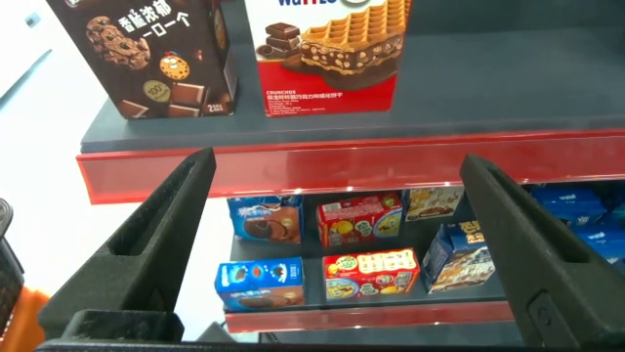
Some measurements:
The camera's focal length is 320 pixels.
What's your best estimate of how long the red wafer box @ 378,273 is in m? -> 0.137 metres
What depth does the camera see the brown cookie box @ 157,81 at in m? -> 0.201 metres
